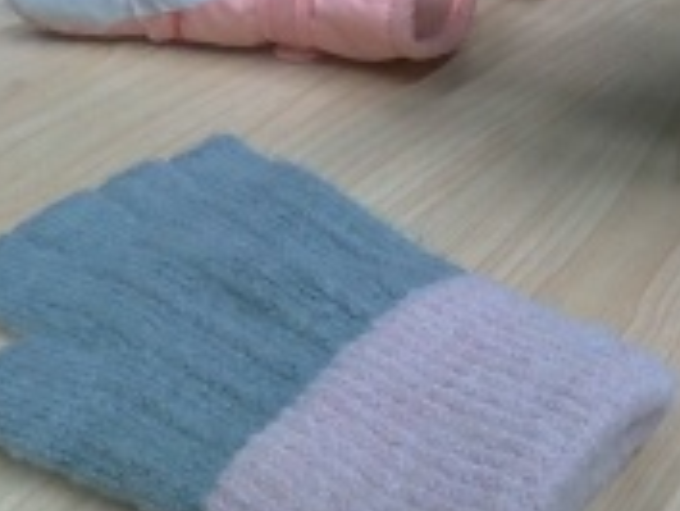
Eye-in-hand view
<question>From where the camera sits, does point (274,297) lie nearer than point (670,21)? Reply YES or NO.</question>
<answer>YES.</answer>
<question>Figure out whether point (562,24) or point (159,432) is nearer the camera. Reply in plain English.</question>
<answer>Point (159,432) is closer to the camera.</answer>
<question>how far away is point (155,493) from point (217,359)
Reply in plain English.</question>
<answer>About 3.5 cm.</answer>
